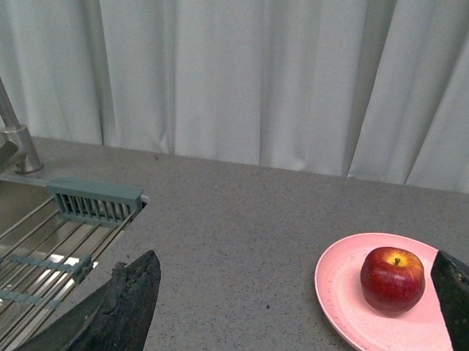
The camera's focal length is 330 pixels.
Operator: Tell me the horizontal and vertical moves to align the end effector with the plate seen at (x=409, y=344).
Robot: Right 166 millimetres, down 277 millimetres.
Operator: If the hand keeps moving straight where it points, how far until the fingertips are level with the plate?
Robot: 173 millimetres.
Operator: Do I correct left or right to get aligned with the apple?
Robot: Right.
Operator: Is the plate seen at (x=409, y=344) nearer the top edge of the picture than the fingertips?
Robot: No.
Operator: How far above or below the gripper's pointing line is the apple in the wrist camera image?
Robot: Down 202 millimetres.
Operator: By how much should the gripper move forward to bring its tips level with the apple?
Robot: 212 millimetres.
